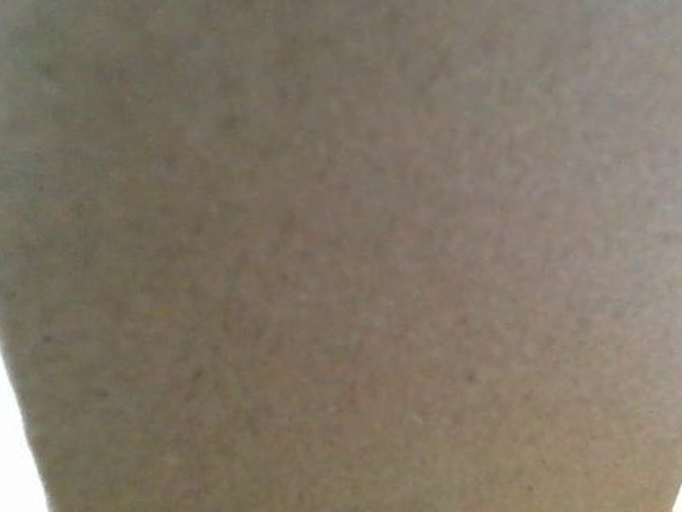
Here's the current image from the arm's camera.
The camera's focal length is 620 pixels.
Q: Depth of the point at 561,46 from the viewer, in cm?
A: approx. 4.5 centimeters
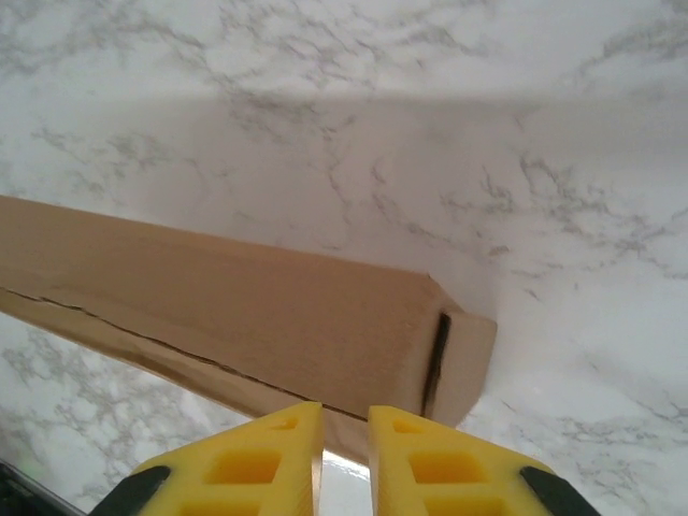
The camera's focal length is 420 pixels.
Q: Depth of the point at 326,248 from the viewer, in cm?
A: approx. 32.3 centimeters
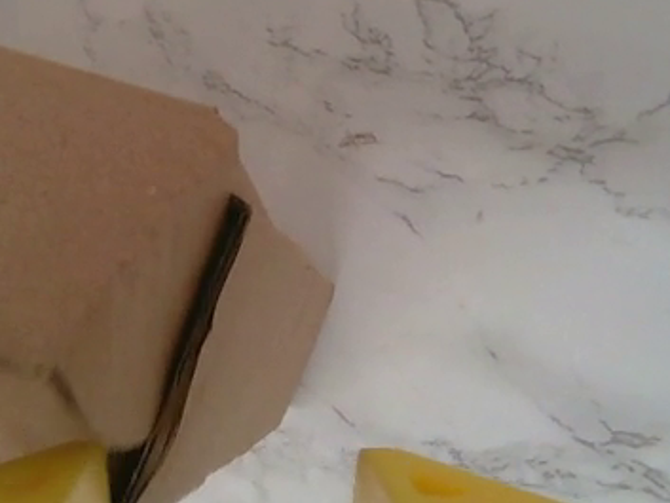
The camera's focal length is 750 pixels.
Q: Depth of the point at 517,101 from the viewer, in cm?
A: approx. 26.6 centimeters
